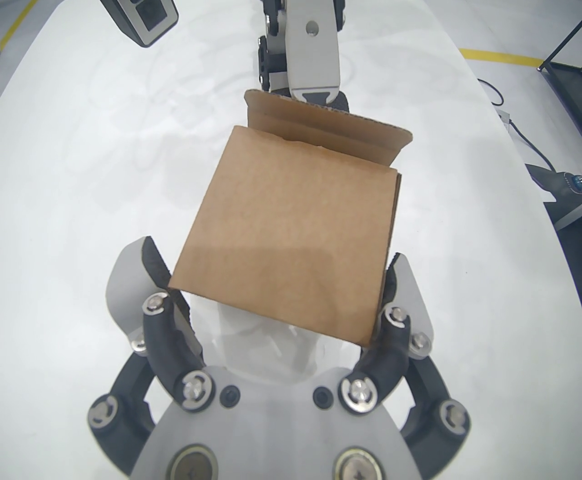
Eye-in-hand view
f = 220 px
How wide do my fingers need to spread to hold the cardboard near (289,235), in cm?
The cardboard near (289,235): about 8.3cm.
